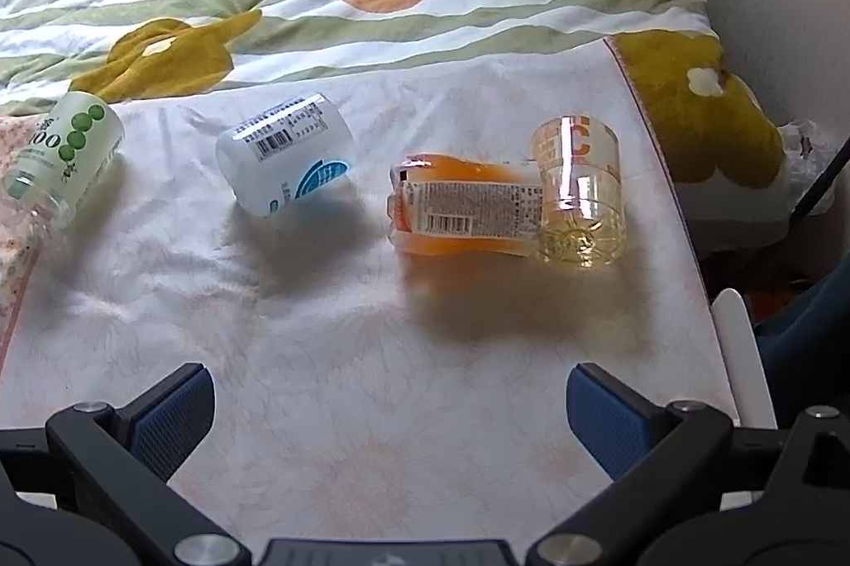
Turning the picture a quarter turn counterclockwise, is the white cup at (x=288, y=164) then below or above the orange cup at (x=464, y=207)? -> Below.
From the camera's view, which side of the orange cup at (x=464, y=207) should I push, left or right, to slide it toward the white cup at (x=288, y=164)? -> Right.
